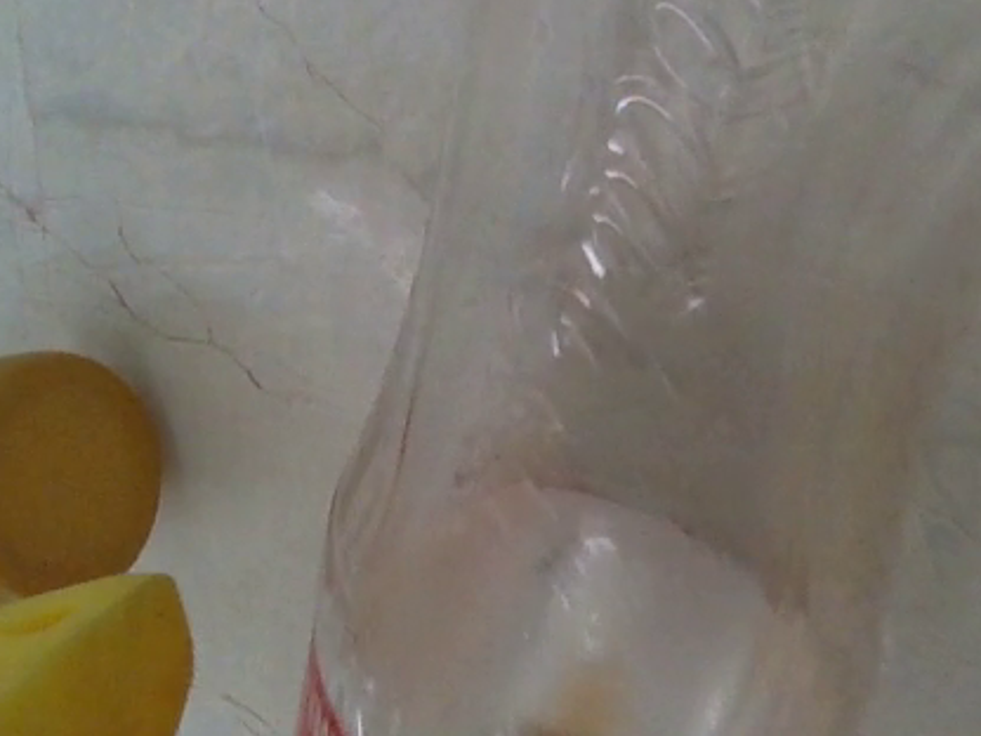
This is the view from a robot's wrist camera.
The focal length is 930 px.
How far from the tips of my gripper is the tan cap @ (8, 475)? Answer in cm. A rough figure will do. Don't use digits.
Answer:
nine centimetres
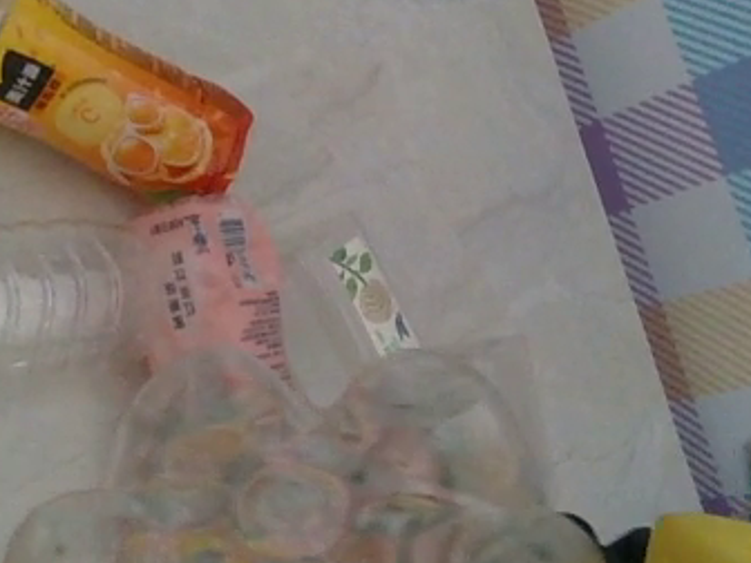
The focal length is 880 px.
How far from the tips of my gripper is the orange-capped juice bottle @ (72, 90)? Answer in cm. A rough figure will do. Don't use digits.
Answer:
thirty centimetres
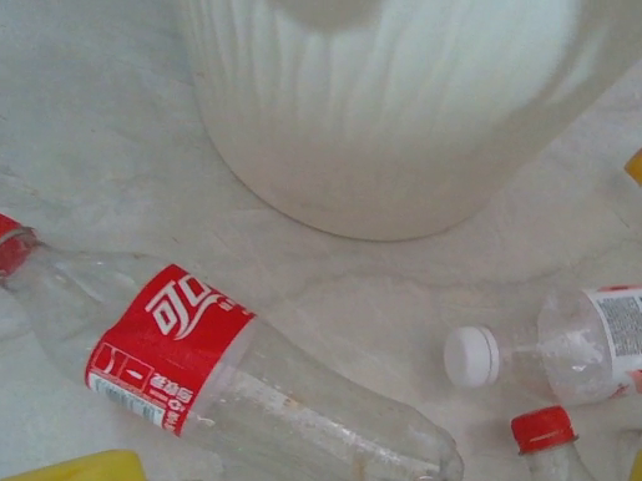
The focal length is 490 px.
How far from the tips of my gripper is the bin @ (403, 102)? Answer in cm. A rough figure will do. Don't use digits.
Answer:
thirteen centimetres
